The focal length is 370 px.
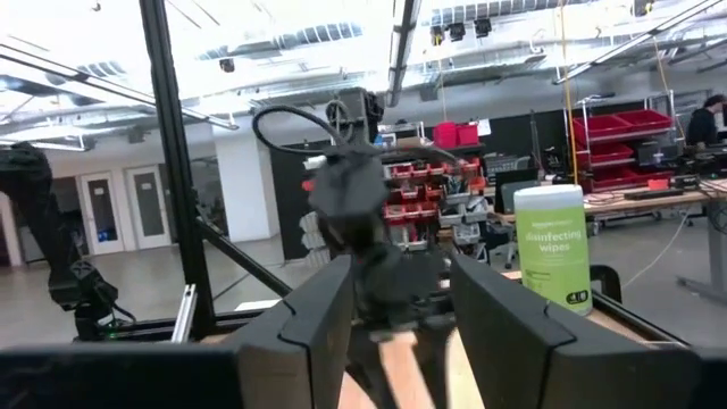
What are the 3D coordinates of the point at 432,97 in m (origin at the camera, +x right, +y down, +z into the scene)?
(0.944, -1.532, 5.162)

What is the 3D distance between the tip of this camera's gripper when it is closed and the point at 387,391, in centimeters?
23.5

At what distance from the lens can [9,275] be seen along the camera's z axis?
17.079 ft

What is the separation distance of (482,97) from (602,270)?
4844 millimetres

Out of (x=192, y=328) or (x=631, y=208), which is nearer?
(x=192, y=328)

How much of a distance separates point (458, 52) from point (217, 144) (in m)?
3.650

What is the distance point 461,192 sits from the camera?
227.6 cm

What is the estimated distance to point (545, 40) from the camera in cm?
455.9

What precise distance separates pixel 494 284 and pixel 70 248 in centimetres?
88.1

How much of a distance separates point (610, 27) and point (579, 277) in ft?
16.747

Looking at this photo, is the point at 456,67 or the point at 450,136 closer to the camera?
the point at 450,136

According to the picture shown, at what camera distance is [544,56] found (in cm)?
478.7

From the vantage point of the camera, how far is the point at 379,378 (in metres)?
0.303

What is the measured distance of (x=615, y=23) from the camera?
430.1 cm

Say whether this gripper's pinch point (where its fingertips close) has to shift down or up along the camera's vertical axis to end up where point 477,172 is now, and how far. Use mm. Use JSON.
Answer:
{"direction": "up", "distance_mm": 233}

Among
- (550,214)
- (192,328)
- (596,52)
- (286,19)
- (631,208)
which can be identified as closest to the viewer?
(550,214)

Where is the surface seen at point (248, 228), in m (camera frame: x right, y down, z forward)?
(-1.747, 0.339, 5.503)

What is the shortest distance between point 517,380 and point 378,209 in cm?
23.9

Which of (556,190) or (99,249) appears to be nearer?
(556,190)

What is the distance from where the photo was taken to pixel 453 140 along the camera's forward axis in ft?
7.603

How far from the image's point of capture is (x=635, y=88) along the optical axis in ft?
15.864

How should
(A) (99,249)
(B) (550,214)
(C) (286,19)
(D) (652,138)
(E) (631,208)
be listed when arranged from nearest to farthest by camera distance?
(B) (550,214) < (E) (631,208) < (C) (286,19) < (D) (652,138) < (A) (99,249)

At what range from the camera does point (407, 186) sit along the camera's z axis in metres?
2.347

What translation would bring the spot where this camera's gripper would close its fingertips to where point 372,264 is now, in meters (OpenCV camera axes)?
(-0.004, 0.033, 0.221)

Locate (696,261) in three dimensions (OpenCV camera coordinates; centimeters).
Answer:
(285.2, 47.8, 313.2)

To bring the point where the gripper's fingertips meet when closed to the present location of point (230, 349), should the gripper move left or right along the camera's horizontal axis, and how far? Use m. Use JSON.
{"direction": "left", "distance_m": 0.024}

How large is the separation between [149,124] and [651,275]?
6.128 metres
